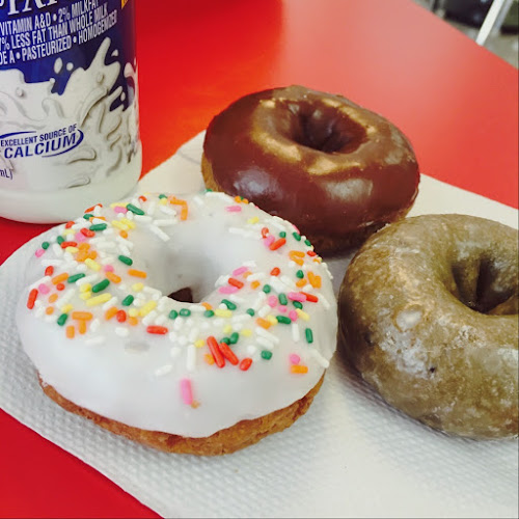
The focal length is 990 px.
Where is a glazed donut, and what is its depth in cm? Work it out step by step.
Position in the image: (169, 338)
Edge pixels: (20, 301), (334, 338)
Apparent size = sqrt((334 - 20)**2 + (338 - 301)**2) = 316 px
Real size ~ 9.3 cm
Depth = focal length * real size / apparent size = 990 * 9.3 / 316 = 29.1 cm
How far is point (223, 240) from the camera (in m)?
0.318
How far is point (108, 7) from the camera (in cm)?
31.2
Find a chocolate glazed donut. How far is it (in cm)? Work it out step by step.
Position in the image: (312, 163)
Edge pixels: (209, 130), (414, 196)
Apparent size = sqrt((414 - 209)**2 + (196 - 130)**2) = 215 px
Real size ~ 7.8 cm
Depth = focal length * real size / apparent size = 990 * 7.8 / 215 = 35.9 cm
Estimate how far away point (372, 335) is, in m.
0.314
